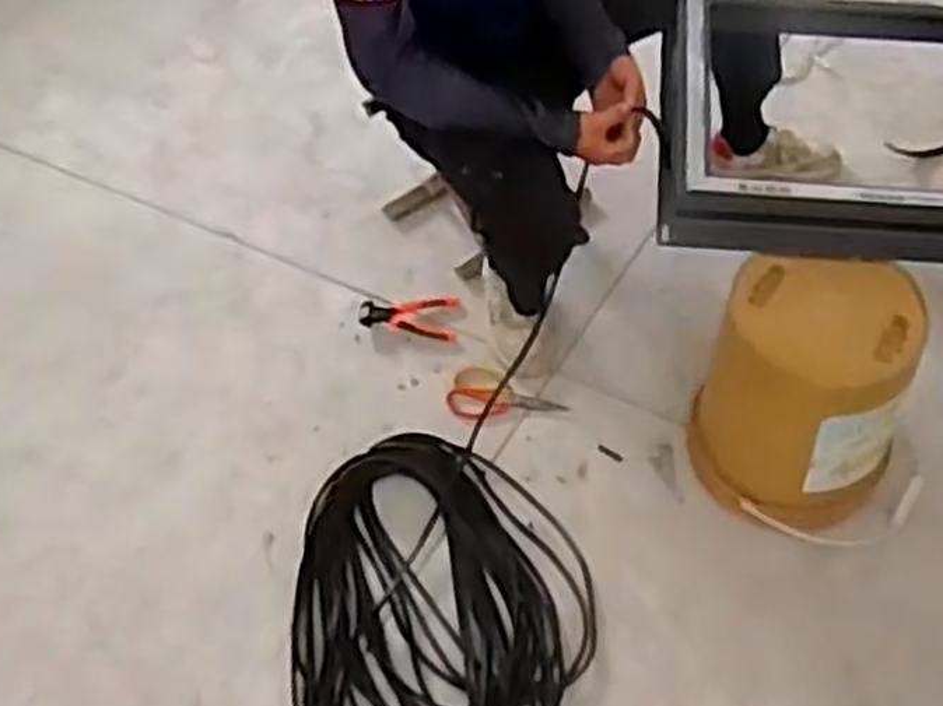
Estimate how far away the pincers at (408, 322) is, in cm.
189.3
